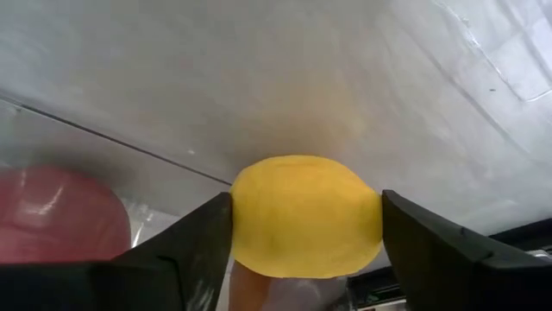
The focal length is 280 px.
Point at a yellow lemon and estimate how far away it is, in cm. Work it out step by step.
Position in the image: (307, 207)
Edges: (306, 155), (306, 277)
Size in the image = 277 - 155 = 122 px
Actual size ≈ 4.4 cm
Depth = focal length * actual size / size in the image = 280 * 4.4 / 122 = 10.1 cm
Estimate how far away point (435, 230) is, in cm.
7.3
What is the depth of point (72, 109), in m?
0.12
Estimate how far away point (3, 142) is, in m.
0.14
